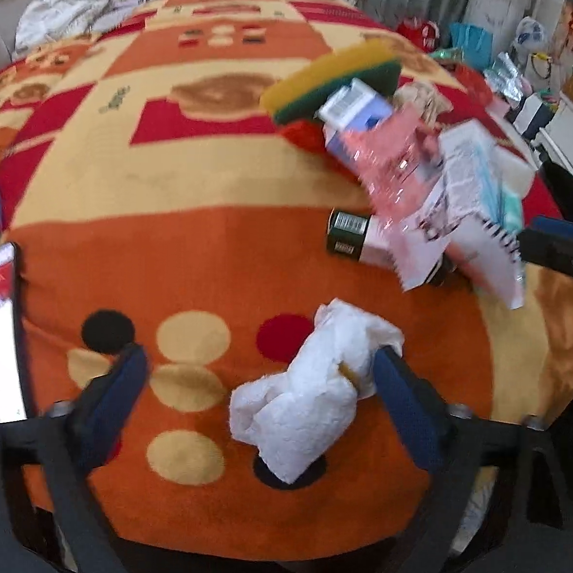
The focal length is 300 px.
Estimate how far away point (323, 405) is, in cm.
9.2
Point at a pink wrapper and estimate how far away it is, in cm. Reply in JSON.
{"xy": [396, 176], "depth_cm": 12.4}
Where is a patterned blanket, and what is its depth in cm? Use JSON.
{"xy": [191, 244], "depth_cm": 18.0}
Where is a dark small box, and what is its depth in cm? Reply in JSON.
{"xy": [354, 239], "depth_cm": 15.9}
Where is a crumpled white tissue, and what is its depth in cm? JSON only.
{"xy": [308, 395], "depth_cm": 9.4}
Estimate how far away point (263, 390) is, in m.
0.105
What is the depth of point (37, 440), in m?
0.053
